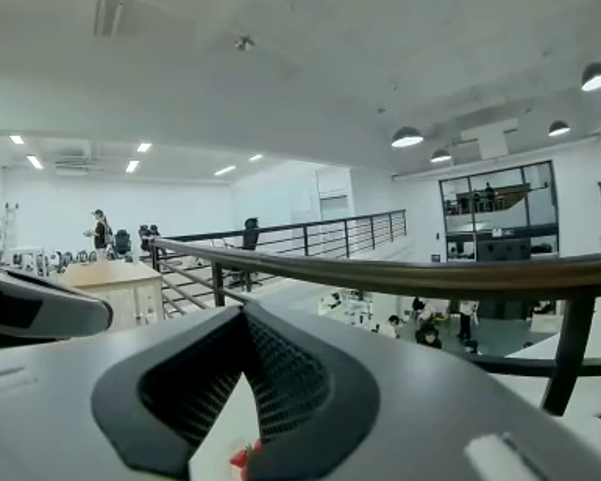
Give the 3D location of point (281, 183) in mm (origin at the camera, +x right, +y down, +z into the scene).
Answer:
(-482, -1536, 6231)

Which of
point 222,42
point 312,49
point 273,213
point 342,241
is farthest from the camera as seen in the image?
point 273,213

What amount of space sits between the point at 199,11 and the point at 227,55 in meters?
0.881

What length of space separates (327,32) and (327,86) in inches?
51.17

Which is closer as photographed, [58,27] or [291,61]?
[58,27]

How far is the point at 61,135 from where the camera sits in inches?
56.42

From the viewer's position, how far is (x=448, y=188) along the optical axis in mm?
6496

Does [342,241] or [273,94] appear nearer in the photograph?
[273,94]

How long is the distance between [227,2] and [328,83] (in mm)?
2471

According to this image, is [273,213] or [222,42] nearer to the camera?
[222,42]

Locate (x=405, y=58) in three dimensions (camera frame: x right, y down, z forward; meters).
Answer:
(1.900, -2.843, 3.114)

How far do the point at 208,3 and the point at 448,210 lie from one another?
24.531 ft

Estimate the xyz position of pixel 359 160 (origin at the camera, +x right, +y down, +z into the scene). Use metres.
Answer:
(1.399, -1.772, 5.170)

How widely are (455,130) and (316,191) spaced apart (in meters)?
3.931

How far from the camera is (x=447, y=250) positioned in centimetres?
679.2

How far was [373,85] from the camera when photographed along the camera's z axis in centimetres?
381.5

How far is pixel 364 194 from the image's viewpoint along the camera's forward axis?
19.480 feet

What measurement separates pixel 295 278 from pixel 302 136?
350.9 centimetres

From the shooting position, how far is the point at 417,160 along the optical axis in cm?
674.9

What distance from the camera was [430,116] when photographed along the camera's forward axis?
16.005ft

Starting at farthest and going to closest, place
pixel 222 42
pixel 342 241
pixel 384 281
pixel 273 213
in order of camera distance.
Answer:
pixel 273 213 > pixel 342 241 > pixel 222 42 > pixel 384 281

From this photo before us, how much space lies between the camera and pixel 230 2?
5.284 feet

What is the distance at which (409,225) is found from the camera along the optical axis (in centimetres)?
720.8
